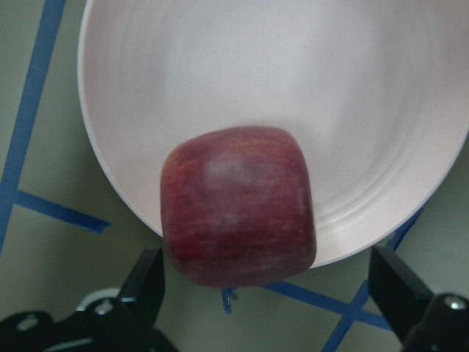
The gap between the jaw tips and the apple @ <237, 208> is about four centimetres.
I can touch the plate @ <362, 78> with my fingertips by moving five centimetres to the right, eight centimetres up and five centimetres forward.
